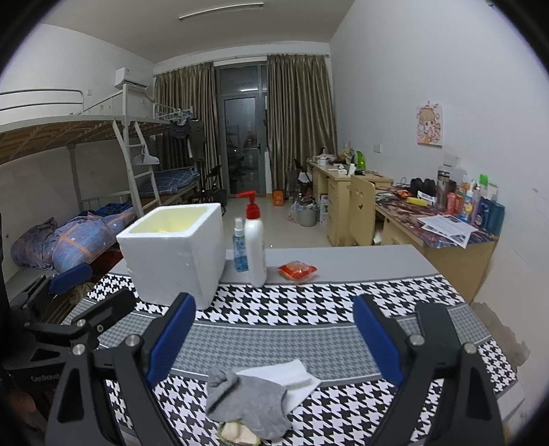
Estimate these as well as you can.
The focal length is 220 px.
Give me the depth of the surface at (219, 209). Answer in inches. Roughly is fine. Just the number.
18
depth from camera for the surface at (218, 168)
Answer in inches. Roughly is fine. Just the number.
113
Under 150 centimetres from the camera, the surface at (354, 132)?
No
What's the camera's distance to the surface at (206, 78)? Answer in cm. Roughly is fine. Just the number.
317
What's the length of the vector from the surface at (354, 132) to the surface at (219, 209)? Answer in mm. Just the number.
2822
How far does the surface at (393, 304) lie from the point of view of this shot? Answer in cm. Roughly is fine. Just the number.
36
